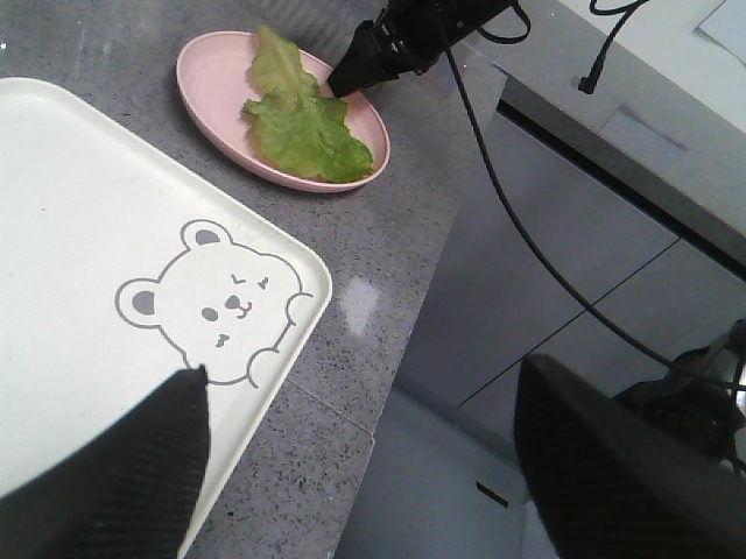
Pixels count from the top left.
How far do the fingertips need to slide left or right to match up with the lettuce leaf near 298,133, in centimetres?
left by 4.3
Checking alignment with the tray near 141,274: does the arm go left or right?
left
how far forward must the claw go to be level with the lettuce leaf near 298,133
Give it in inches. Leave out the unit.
15.4
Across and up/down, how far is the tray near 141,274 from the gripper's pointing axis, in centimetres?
left by 12.8, down by 6.9
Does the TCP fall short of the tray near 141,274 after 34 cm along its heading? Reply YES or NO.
NO
